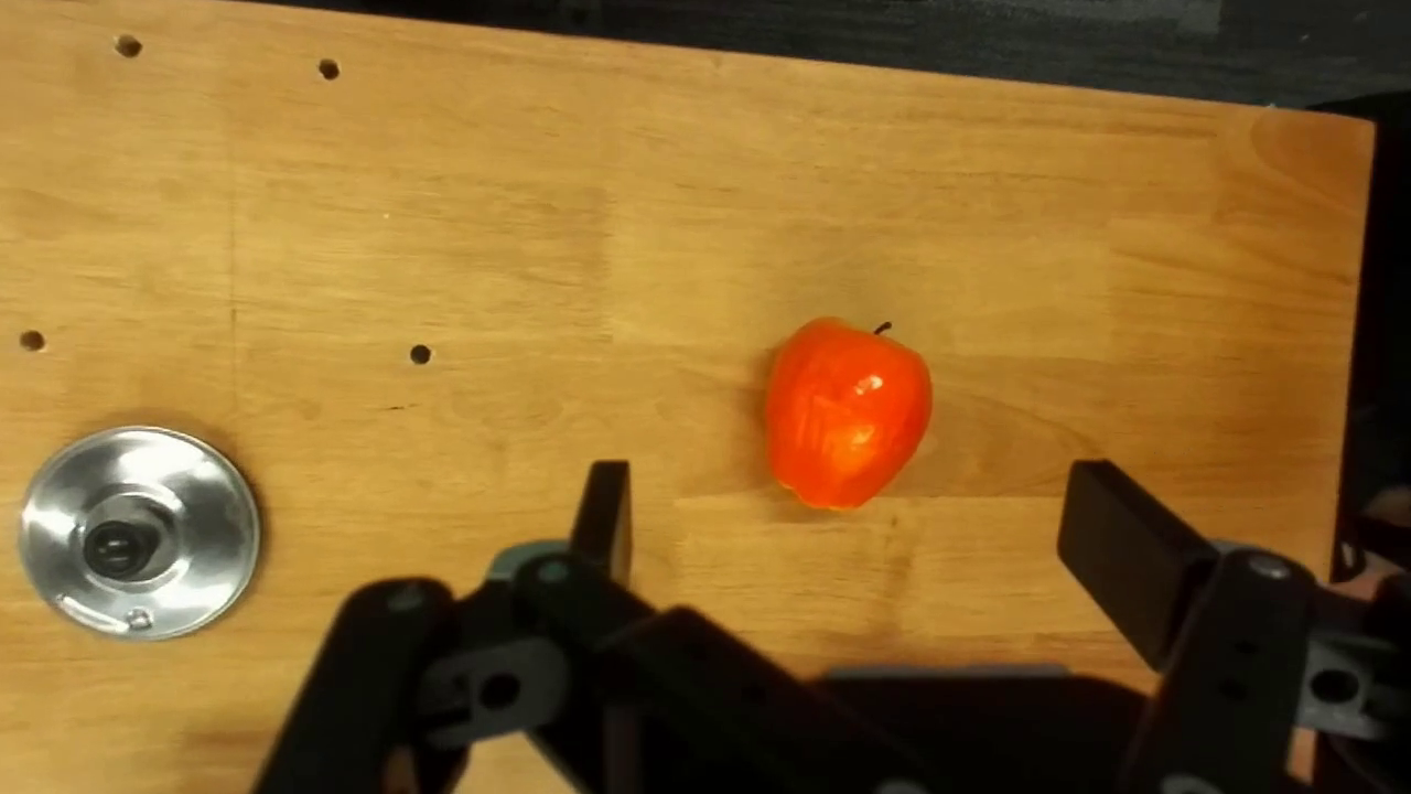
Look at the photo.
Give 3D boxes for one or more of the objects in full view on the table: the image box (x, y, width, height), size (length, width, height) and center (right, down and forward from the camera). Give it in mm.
- silver metal pot lid: [19, 427, 241, 214]; [94, 89, 26]; [-243, 58, 347] mm

